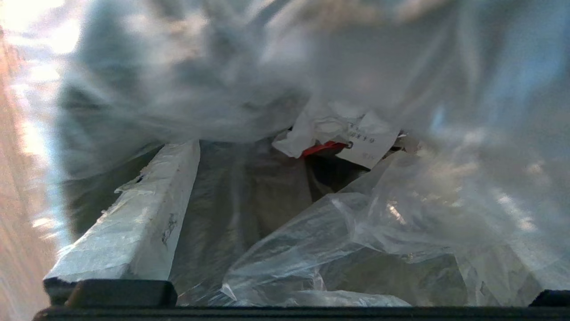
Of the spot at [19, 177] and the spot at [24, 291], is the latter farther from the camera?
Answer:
yes
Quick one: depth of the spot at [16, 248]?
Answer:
651 mm
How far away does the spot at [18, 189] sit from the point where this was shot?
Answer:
565 mm
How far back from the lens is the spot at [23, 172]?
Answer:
542 mm
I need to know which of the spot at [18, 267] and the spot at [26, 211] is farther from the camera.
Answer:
the spot at [18, 267]
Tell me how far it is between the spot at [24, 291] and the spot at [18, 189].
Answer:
336 mm
